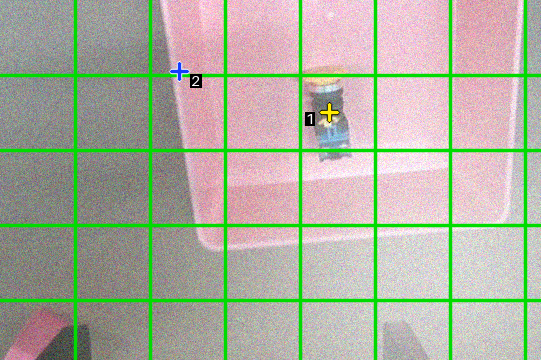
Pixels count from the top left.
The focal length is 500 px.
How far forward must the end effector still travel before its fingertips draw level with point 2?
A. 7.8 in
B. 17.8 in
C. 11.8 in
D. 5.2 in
A

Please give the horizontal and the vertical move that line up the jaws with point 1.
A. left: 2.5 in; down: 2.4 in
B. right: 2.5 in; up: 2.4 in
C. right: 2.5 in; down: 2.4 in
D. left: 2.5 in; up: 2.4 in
B

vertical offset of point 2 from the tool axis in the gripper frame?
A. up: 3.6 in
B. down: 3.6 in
A

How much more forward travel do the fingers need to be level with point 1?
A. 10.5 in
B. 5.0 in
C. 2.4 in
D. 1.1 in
A

